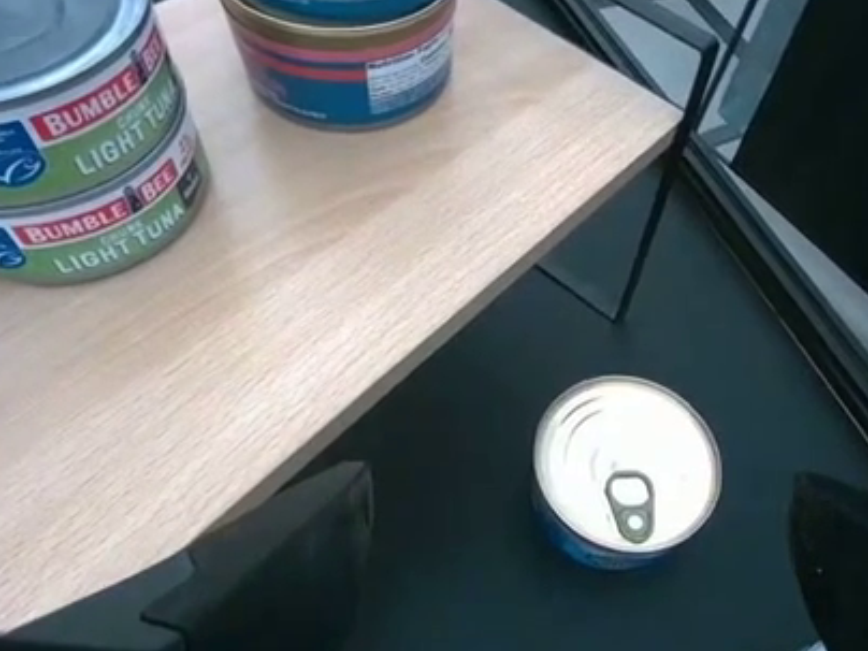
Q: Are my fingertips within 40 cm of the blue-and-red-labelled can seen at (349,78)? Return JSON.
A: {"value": true}
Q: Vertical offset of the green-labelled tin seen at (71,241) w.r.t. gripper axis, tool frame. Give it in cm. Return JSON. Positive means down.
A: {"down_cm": -2.3}
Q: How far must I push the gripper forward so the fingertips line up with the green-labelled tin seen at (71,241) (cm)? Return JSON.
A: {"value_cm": 10.0}
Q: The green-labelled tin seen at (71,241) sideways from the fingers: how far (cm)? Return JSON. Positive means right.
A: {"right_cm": -13.8}
